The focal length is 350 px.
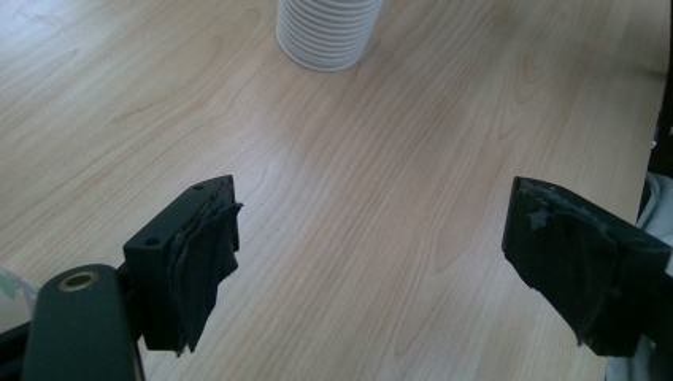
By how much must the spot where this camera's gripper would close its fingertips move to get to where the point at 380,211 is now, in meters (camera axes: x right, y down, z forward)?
(0.020, 0.007, 0.118)

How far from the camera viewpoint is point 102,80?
0.226m

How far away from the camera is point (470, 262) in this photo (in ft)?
0.758

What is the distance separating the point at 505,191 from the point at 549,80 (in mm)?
138

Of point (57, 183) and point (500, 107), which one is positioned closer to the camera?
point (57, 183)

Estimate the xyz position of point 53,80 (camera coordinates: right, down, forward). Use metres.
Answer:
(-0.182, -0.071, 0.219)

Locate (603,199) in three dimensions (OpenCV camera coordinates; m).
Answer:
(0.216, 0.007, 0.276)

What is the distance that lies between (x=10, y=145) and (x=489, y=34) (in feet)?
1.237

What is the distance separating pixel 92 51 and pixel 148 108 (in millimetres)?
59

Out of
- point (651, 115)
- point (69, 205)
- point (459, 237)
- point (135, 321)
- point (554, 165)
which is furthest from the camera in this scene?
point (651, 115)

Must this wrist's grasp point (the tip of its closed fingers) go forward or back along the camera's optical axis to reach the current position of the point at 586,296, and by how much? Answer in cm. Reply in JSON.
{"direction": "back", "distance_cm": 4.4}

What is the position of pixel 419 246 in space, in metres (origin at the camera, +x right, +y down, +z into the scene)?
(0.055, 0.037, 0.227)

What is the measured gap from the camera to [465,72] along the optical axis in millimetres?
298

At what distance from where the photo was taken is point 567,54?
13.23 inches

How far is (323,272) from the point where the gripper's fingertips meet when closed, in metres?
0.105

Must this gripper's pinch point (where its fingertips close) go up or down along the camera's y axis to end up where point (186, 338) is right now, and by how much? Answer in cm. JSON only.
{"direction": "down", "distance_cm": 2.4}

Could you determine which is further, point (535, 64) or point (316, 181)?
point (535, 64)

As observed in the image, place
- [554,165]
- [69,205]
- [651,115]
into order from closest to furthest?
[69,205] < [554,165] < [651,115]

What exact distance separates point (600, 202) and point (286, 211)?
251 mm

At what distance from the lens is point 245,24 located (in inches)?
10.56

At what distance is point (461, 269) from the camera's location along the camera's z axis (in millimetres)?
228

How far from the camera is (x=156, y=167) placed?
0.212 metres

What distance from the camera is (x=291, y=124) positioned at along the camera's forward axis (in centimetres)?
24.3

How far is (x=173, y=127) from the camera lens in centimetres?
22.4

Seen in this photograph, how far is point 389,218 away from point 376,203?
1.3 centimetres

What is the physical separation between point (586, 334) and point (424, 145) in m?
0.201

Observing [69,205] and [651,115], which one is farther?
[651,115]
